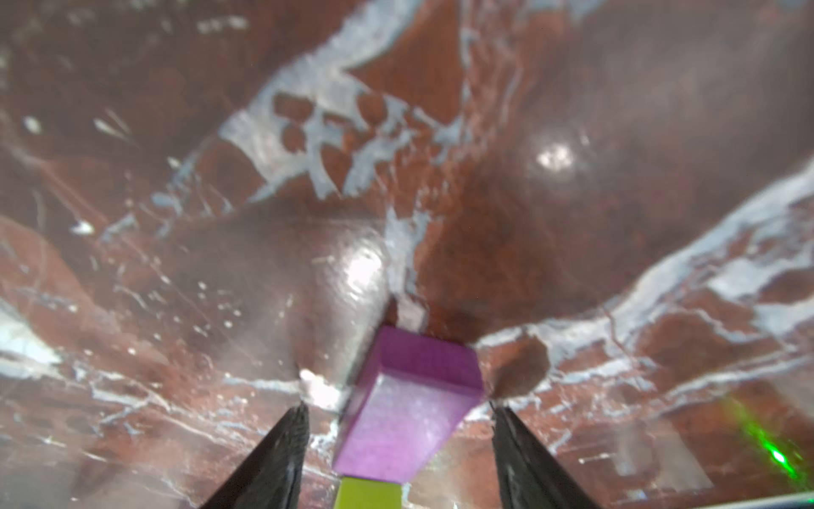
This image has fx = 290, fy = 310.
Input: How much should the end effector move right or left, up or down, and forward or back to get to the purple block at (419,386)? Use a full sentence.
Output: Relative to the gripper's fingertips, the purple block at (419,386) is positioned 0.4 cm right, 2.8 cm up and 1.2 cm back.
